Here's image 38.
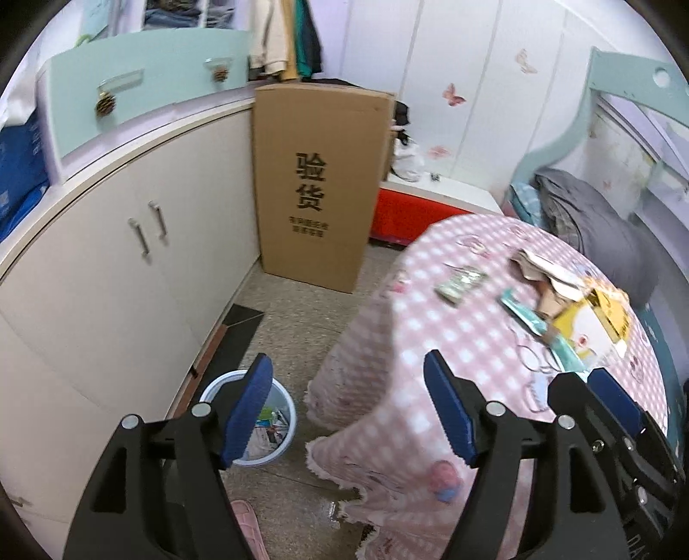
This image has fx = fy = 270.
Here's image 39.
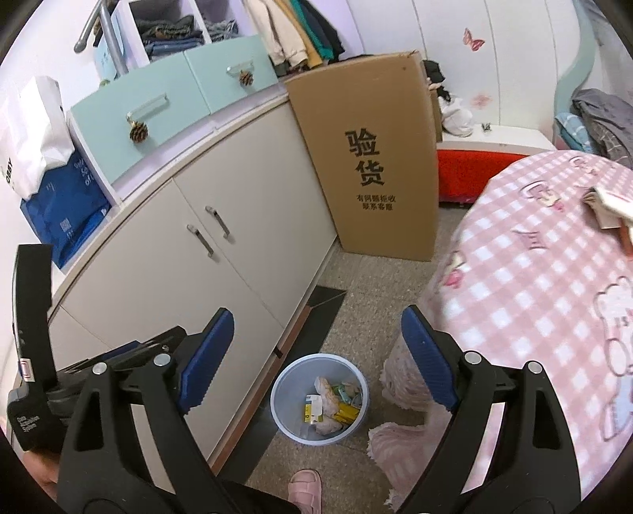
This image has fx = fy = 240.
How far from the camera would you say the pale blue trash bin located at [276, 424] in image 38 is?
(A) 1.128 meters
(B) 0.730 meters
(B) 0.730 meters

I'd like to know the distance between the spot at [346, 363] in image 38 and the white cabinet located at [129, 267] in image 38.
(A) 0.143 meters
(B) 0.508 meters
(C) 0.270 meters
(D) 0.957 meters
(B) 0.508 meters

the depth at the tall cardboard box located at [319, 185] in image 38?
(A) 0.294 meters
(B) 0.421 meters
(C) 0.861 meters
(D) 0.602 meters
(C) 0.861 meters

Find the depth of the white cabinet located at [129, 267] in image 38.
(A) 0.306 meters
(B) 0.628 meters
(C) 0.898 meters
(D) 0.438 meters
(D) 0.438 meters

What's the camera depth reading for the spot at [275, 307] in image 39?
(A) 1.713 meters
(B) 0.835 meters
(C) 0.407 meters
(B) 0.835 meters

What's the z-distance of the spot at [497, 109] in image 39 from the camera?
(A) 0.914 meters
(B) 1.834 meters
(A) 0.914 meters

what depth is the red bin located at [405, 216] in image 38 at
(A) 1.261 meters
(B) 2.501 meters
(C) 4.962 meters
(A) 1.261 meters

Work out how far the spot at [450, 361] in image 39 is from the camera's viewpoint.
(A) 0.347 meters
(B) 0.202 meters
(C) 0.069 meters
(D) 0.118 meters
(C) 0.069 meters

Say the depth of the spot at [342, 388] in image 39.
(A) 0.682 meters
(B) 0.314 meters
(A) 0.682 meters

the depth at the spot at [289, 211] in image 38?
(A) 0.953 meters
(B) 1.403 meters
(A) 0.953 meters

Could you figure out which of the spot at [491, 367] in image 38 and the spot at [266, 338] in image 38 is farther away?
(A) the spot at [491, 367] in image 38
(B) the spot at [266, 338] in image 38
(B) the spot at [266, 338] in image 38

